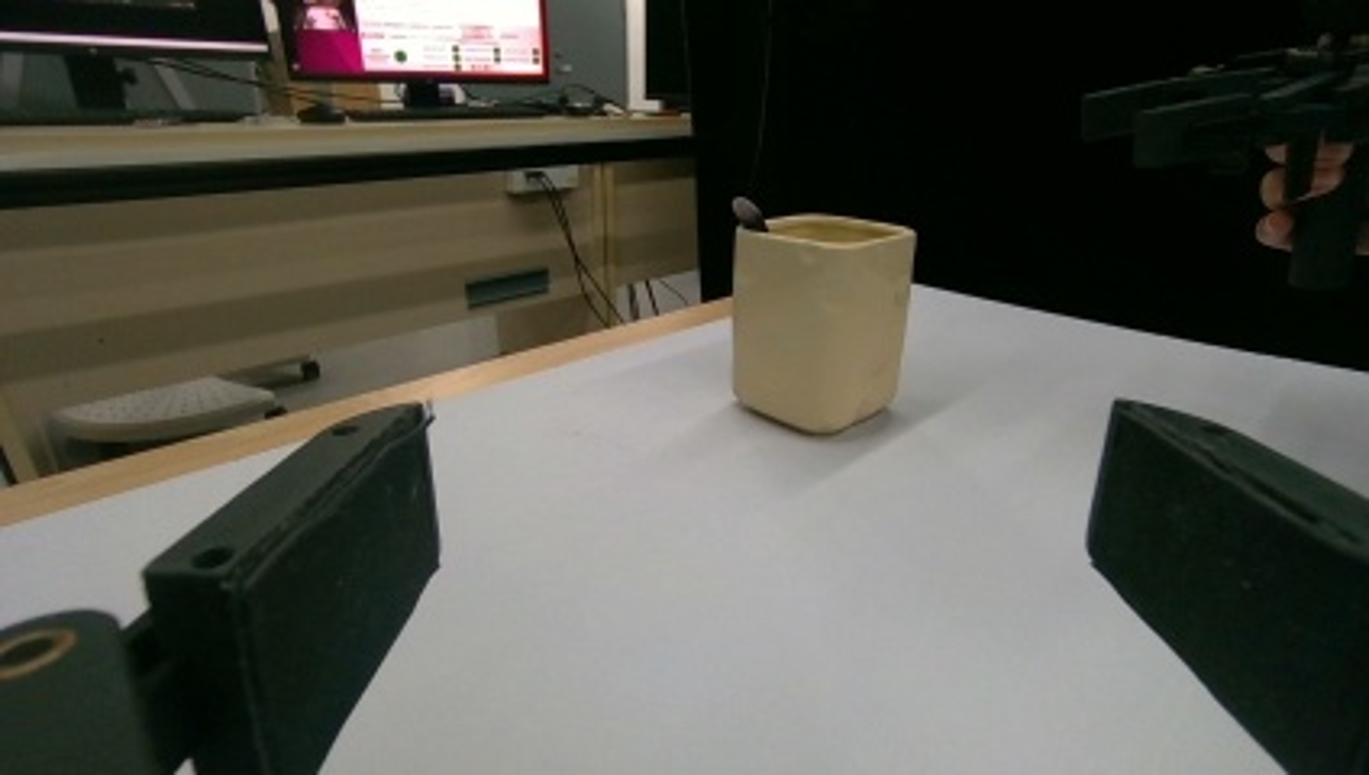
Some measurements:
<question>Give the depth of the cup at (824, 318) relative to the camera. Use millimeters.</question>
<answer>about 361mm</answer>
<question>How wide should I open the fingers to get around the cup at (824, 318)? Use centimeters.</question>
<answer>about 9.7cm</answer>
